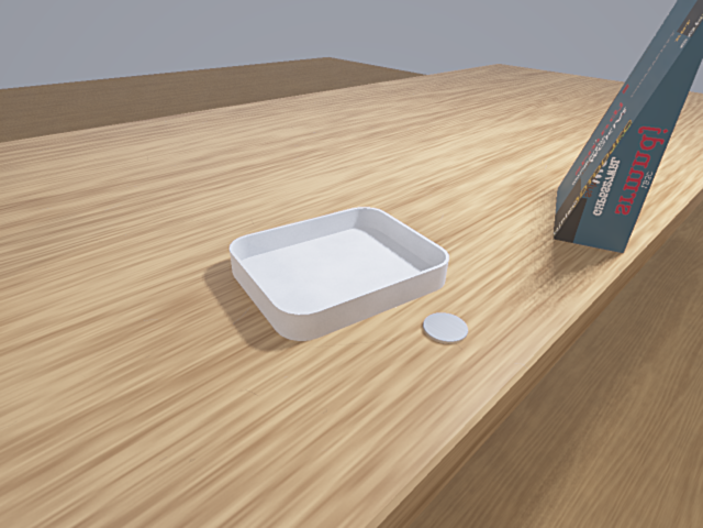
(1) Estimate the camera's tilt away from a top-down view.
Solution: around 58 degrees
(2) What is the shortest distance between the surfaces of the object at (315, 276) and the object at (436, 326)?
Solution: around 1.6 cm
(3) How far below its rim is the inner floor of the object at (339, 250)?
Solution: around 1.5 cm
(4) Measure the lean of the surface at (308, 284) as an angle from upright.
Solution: around 90 degrees
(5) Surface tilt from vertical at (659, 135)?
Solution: around 0 degrees
